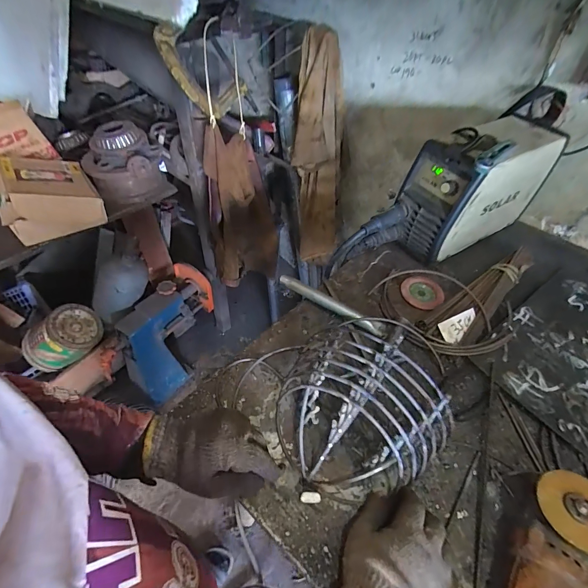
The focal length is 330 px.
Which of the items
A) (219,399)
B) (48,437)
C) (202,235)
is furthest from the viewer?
(202,235)

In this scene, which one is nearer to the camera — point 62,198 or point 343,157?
point 62,198

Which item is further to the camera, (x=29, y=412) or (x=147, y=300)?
(x=147, y=300)

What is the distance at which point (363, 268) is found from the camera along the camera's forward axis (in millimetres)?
712

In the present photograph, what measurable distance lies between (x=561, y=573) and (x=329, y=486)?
245 millimetres

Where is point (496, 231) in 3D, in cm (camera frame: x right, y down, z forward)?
(48.0, -14.8, 79.1)

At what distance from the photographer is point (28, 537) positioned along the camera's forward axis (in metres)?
0.17

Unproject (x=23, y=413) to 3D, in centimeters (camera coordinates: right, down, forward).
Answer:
(-17.3, 7.7, 21.4)

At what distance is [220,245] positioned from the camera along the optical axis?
3.668 ft

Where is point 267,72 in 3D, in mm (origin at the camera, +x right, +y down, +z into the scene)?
(-85, -701, 1061)

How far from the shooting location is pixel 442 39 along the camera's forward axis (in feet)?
2.65

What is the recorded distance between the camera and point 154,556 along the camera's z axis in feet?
0.87

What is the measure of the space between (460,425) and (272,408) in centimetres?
28.6

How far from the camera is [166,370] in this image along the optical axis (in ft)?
4.28

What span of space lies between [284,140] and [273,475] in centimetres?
108.4

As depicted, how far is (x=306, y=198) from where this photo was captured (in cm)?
113.7

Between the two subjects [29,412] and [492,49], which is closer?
[29,412]

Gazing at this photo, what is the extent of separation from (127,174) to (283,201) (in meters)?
0.61

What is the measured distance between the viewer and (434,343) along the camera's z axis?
58.0 centimetres

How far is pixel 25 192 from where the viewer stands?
82.0 cm

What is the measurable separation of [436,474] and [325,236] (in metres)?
0.86

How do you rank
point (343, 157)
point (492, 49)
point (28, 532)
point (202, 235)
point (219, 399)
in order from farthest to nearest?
point (202, 235)
point (343, 157)
point (492, 49)
point (219, 399)
point (28, 532)

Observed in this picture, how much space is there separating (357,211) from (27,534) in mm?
1186
